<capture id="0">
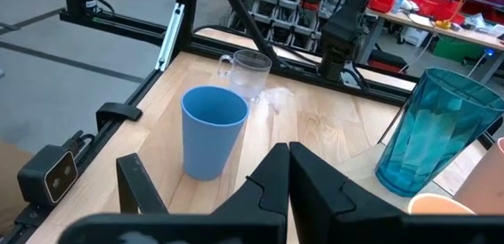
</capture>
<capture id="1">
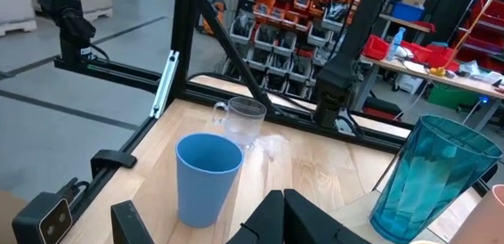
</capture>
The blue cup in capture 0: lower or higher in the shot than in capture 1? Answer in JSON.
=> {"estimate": "higher"}
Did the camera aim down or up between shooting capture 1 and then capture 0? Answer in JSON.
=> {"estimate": "down"}
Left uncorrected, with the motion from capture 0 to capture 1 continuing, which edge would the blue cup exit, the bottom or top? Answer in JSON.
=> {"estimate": "bottom"}
